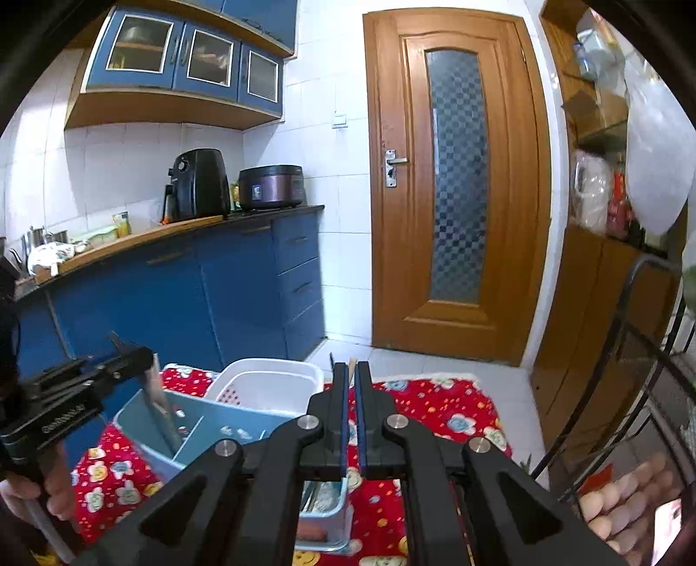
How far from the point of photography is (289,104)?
3.792 feet

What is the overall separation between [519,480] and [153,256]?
2.478 feet

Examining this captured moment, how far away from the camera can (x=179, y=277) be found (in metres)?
0.64

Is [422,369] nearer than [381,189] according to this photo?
No

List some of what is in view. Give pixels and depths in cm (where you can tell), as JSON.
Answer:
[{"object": "white slotted basket", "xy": [266, 383], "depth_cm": 33.3}, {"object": "thin wooden stick", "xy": [351, 362]}, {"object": "blue box", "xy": [205, 427], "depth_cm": 18.8}, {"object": "wooden door", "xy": [457, 174], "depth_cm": 103.5}, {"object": "red cloth", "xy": [435, 405], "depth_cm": 34.0}]

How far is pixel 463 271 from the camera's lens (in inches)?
46.99

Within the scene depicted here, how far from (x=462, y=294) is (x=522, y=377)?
566 mm

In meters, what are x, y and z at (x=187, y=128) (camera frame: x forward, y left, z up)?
(0.942, 0.808, 0.871)

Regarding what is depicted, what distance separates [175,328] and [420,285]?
1074 millimetres

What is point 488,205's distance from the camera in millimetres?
1035

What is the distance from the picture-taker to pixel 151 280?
54.9 cm

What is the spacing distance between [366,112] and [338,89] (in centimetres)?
21.2

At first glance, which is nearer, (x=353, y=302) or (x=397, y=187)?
(x=397, y=187)

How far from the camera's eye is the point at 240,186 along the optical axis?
1103mm

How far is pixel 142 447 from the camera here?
0.13 m

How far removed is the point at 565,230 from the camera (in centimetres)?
82.6

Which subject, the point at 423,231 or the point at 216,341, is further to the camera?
the point at 423,231

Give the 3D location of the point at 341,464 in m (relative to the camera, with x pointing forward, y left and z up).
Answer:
(0.065, 0.002, -0.045)
